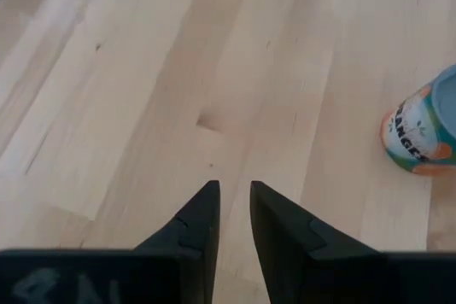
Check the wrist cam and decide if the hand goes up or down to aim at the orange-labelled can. up
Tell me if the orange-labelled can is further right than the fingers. yes
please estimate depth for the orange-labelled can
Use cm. approx. 17.3 centimeters
